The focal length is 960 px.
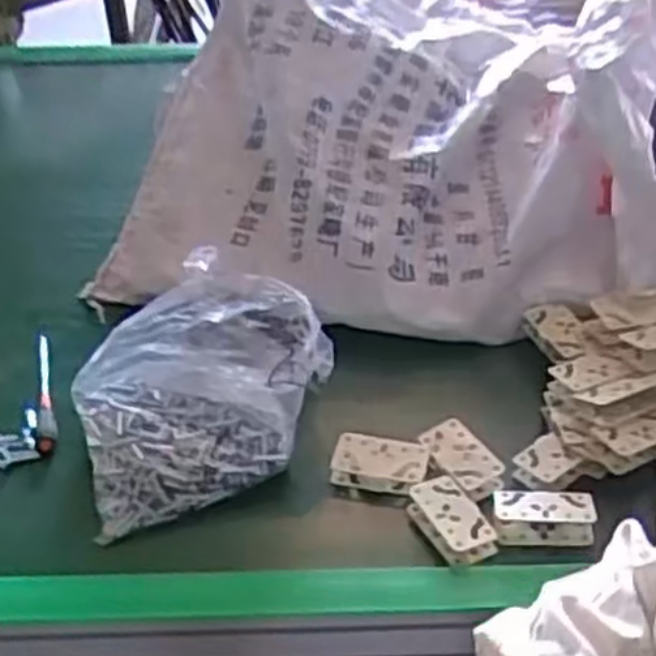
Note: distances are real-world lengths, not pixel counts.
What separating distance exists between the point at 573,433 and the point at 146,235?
0.521m

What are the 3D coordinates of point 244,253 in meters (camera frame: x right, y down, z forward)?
(-0.082, -0.071, 0.990)

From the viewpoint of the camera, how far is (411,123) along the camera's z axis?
1.089 meters

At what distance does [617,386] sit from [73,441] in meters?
0.476

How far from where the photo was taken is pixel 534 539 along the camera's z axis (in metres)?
0.748

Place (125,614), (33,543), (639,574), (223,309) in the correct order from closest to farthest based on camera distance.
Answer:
(639,574), (125,614), (33,543), (223,309)

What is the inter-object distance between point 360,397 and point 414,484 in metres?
0.178

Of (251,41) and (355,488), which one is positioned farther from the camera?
(251,41)

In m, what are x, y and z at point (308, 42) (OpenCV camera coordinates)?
(-0.019, -0.299, 1.079)

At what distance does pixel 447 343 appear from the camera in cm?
96.3

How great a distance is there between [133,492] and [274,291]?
0.207 m

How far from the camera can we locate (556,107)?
3.498 feet

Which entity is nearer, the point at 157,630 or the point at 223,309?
the point at 157,630

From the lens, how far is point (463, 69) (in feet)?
3.870

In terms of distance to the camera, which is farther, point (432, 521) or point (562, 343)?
point (562, 343)

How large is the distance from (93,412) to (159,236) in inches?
10.87

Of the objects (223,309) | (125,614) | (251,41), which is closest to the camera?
(125,614)

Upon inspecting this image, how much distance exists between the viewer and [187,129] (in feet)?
3.730

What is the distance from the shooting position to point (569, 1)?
2.363 meters

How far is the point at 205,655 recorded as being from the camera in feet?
2.408

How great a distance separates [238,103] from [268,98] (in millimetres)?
56

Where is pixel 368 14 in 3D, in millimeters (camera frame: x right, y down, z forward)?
(48, -347, 1144)

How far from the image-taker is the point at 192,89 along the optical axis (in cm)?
114.7
